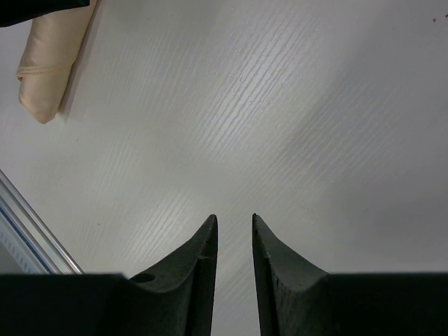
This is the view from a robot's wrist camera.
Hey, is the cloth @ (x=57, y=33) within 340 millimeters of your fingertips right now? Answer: Yep
